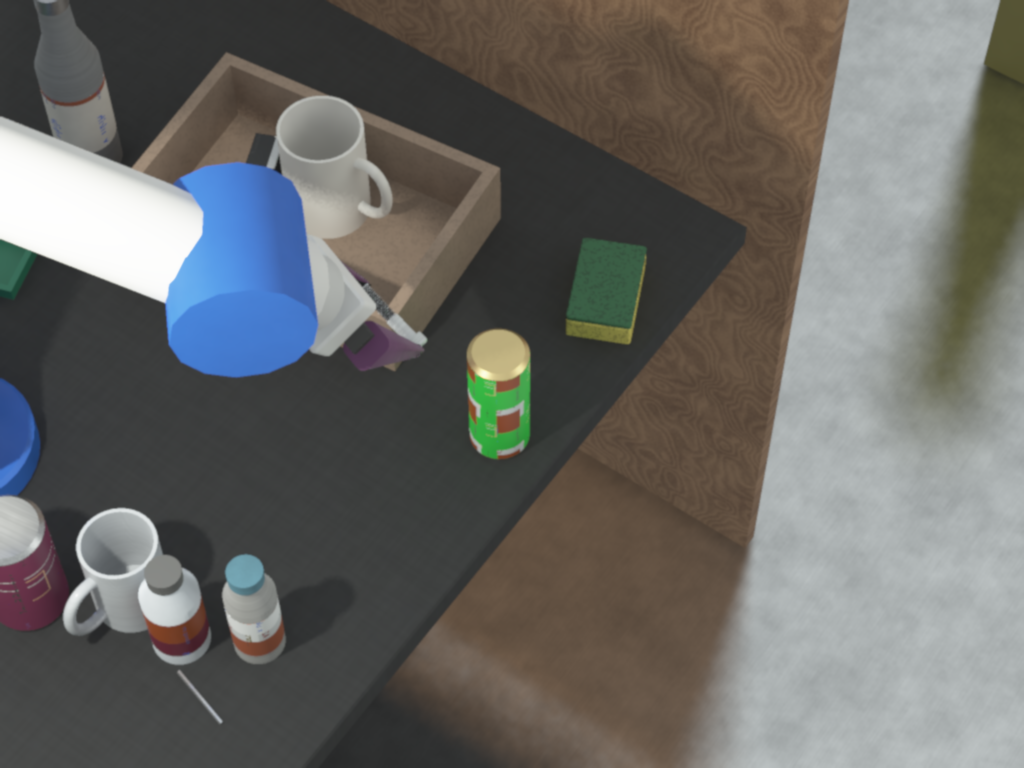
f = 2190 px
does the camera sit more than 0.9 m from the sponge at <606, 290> Yep
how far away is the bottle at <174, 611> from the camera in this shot Around 1.76 m
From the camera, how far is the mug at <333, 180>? Around 2.00 m
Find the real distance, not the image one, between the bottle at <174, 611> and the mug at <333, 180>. Around 0.45 m
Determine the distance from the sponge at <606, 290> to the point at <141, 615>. Around 0.51 m
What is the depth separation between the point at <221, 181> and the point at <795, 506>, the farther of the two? Around 1.20 m
